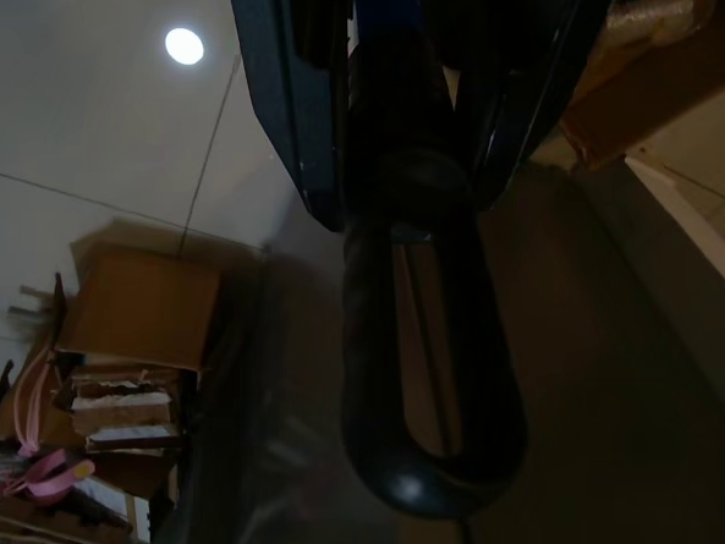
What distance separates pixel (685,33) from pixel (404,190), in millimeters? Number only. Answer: 1040
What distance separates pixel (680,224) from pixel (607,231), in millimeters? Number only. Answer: 114
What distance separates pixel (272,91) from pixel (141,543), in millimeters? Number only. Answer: 1101
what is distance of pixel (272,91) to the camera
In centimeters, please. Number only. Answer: 6.7
